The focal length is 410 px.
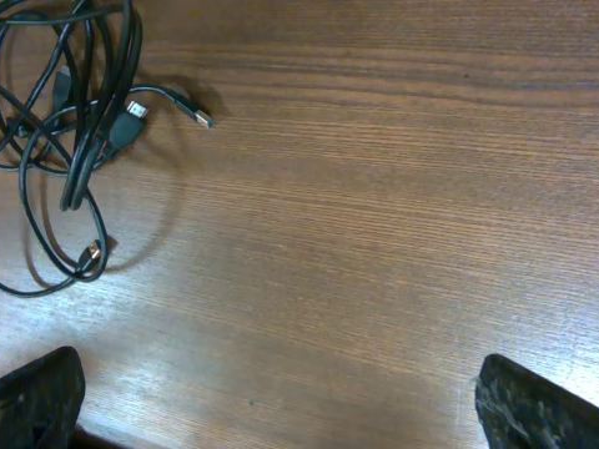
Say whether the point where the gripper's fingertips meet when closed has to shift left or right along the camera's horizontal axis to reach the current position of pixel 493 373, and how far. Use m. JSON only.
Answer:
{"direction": "right", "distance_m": 0.047}

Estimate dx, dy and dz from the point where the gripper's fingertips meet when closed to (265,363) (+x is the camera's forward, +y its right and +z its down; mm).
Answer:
(216, -23, 72)

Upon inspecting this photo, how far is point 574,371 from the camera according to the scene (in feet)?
0.81

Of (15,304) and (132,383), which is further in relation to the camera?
(15,304)

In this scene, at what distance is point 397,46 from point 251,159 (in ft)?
0.40

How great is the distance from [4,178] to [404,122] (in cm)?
36.9

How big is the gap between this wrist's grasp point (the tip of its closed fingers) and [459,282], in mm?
198

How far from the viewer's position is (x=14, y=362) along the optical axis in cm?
39.7

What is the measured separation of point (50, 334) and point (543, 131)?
43.5 centimetres

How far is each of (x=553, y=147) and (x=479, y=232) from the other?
0.207ft

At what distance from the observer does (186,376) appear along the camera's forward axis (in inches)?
13.16

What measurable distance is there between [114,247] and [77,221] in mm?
45

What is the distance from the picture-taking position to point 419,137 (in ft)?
0.85

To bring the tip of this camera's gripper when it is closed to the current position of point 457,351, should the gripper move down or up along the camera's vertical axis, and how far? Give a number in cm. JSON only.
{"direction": "down", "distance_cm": 4.8}

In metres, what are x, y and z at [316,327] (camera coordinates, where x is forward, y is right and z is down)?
(0.295, 0.012, 0.075)

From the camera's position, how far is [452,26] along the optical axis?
9.78 inches

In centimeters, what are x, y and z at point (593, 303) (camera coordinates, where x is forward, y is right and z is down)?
(24.2, 17.2, 4.6)

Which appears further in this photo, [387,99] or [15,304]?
[15,304]

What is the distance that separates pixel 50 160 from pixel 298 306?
260mm

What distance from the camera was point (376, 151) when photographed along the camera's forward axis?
0.27 m

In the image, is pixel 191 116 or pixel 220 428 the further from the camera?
pixel 220 428

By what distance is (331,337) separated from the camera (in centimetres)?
29.2

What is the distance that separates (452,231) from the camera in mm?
261

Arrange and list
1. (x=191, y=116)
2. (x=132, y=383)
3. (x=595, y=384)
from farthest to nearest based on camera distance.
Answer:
(x=132, y=383), (x=191, y=116), (x=595, y=384)

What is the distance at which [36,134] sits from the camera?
343mm

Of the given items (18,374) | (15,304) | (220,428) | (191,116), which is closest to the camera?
(18,374)

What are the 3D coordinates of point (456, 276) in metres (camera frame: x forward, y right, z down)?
(0.263, 0.100, 0.033)
